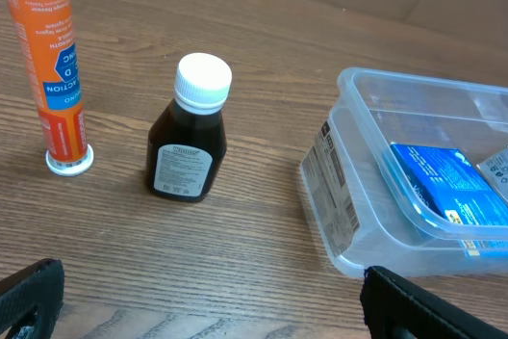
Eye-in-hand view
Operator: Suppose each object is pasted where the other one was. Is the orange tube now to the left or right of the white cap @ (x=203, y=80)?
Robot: Right
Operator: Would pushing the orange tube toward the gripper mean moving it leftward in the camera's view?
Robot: No
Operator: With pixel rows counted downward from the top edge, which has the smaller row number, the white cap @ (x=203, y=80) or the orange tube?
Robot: The orange tube
